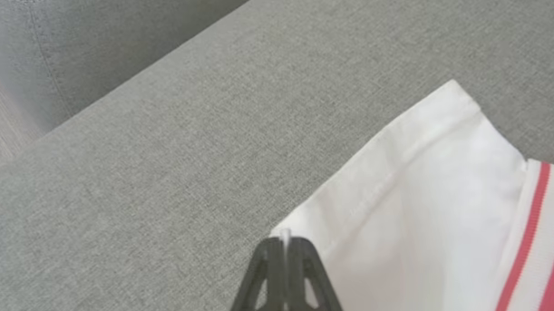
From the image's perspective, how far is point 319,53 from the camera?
24.3cm

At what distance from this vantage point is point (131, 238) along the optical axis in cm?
19.4

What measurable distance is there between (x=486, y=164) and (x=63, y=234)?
19.0cm

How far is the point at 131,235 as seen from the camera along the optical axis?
19.4 cm

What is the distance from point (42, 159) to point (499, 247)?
22.8 centimetres

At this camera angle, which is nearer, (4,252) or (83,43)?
(4,252)

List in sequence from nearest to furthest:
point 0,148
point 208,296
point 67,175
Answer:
point 208,296, point 67,175, point 0,148

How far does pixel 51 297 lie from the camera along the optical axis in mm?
183

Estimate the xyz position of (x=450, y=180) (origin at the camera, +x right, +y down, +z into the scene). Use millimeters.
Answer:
(72, 11, 183)

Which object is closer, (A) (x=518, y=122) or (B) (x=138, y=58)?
(A) (x=518, y=122)

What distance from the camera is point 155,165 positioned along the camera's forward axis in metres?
0.216

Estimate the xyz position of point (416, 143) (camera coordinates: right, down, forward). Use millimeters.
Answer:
(61, -5, 193)

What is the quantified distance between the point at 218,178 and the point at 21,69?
29.1cm

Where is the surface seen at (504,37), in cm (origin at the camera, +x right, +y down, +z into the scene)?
(11.5, -5.9, 22.9)

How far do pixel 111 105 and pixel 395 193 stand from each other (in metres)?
0.166

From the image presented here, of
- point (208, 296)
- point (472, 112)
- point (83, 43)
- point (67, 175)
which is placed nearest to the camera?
point (208, 296)

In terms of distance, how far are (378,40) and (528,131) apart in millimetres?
88

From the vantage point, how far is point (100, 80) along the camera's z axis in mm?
406

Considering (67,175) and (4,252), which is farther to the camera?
(67,175)

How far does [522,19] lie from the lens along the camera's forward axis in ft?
0.771

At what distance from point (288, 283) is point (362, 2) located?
8.52 inches

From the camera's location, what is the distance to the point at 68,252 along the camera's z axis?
195 mm

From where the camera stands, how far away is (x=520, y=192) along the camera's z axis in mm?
177
